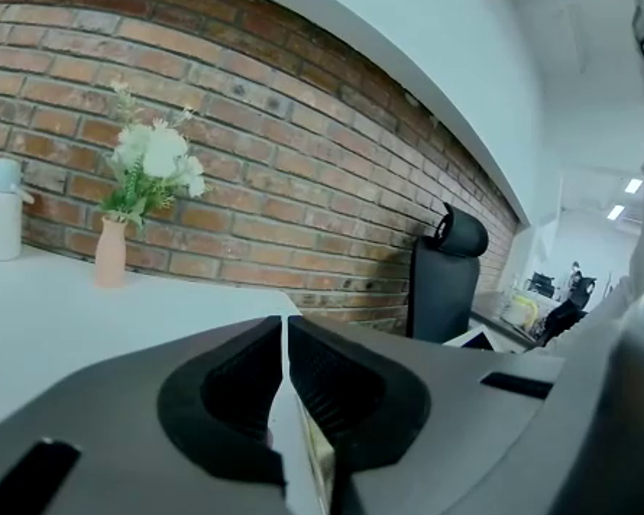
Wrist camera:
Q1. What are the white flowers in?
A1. The white flowers are in a pinkish vase.

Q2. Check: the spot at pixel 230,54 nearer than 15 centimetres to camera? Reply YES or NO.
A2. NO

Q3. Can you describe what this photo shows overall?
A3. A gripper with black fingers is held near a white table in an indoor room with a brick wall. White flowers with green leaves stand in a pinkish vase on the table. A black chair is near the wall, and more of the room can be seen on the right under bright ceiling lights.

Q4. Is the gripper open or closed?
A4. Nearly closed

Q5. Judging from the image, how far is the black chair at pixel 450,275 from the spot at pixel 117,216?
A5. About 97.2 centimetres

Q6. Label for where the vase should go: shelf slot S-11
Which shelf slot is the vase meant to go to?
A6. The vase is meant to go to shelf slot S-11.

